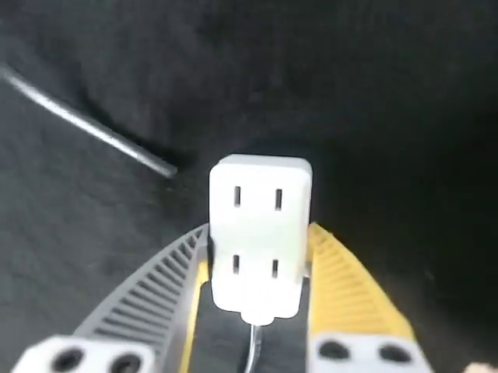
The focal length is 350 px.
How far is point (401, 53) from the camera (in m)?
0.103
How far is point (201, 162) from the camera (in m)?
0.130
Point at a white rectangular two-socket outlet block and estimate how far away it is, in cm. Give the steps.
Location: (260, 193)
Edges: (252, 323), (262, 156)
Span in the image = √((262 − 252)² + (323 − 156)²) = 167 px
True span ≈ 5.2 cm
Distance from the camera = focal length × true span / span in the image = 350 × 5.2 / 167 = 10.9 cm
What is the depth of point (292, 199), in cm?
9.8
